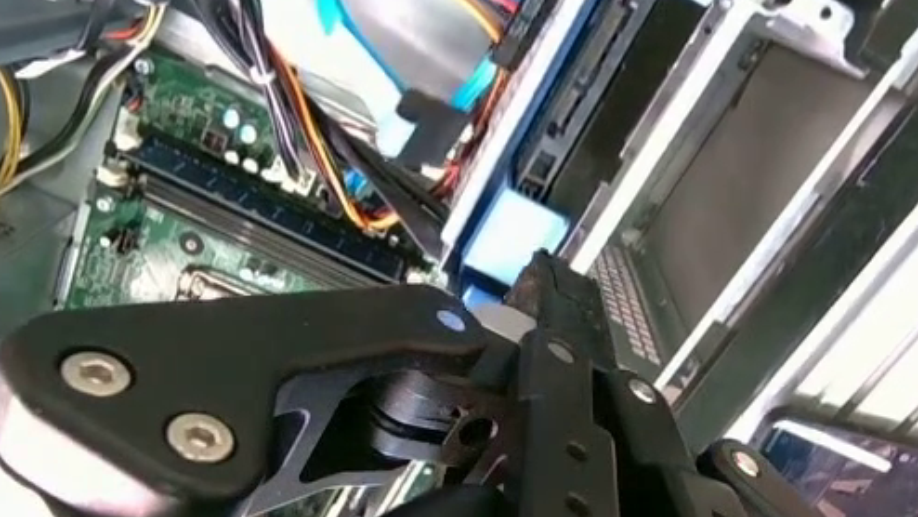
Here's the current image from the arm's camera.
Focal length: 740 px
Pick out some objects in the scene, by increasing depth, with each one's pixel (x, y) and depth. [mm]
- green circuit board: [192, 105], 334 mm
- green circuit board: [132, 250], 369 mm

